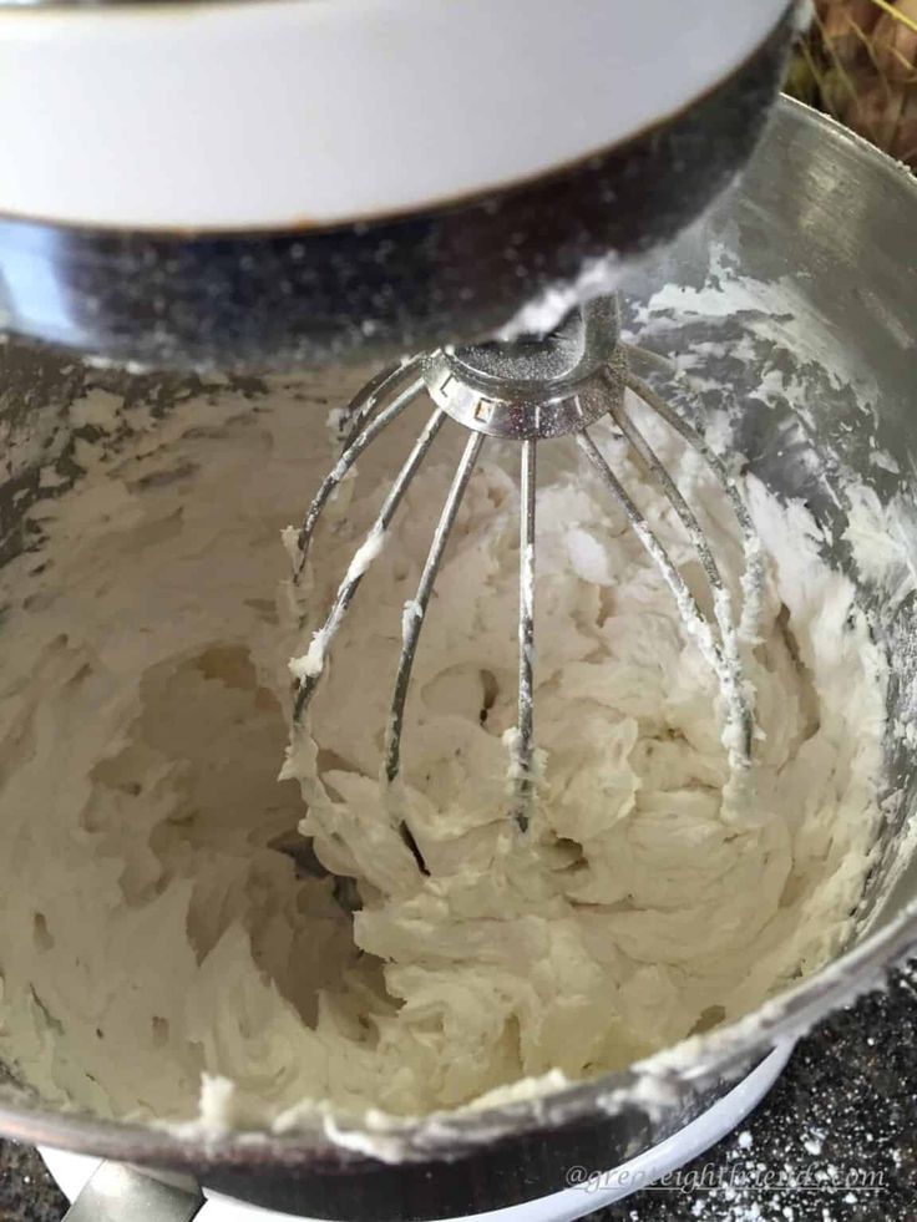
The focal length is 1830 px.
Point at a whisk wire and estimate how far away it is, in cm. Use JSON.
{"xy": [527, 645], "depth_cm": 40.0}
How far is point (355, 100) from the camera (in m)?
0.25
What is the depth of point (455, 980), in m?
0.45
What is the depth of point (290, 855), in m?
0.51
